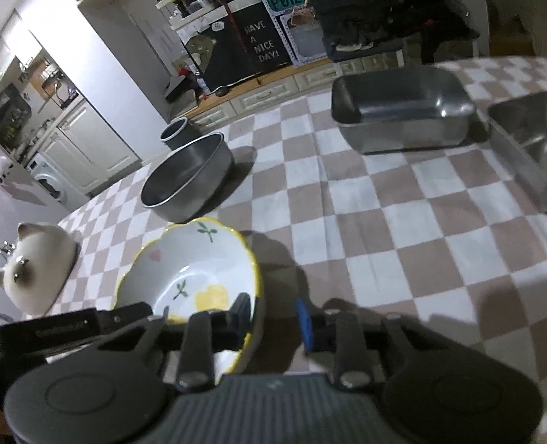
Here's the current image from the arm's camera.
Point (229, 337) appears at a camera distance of 92 millimeters.
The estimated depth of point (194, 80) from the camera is 1879 millimeters.
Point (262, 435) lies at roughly 38 millimeters from the camera.
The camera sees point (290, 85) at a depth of 1730 millimeters.
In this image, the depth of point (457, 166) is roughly 198 millimeters.
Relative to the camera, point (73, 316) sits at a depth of 125 millimeters.
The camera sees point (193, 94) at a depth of 1913 millimeters.
